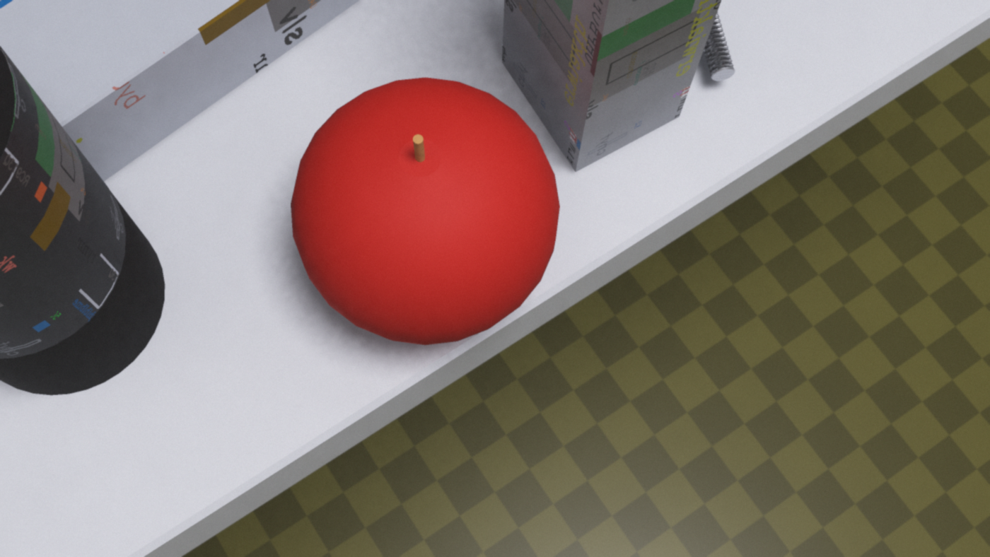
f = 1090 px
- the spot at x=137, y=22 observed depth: 0.321 metres
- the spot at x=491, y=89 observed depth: 0.359 metres
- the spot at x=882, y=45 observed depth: 0.367 metres
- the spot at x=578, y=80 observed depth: 0.305 metres
